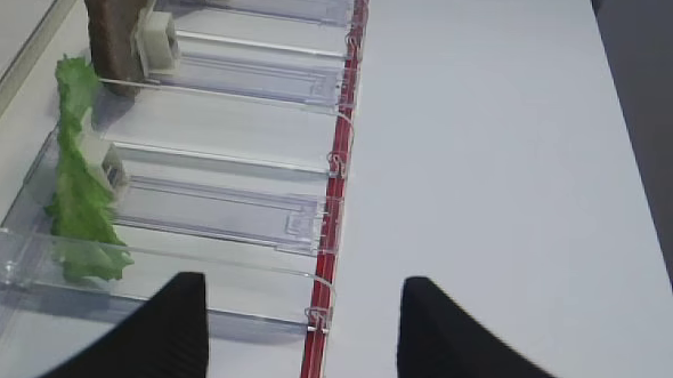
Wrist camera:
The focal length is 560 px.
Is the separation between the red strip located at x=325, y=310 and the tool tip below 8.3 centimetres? no
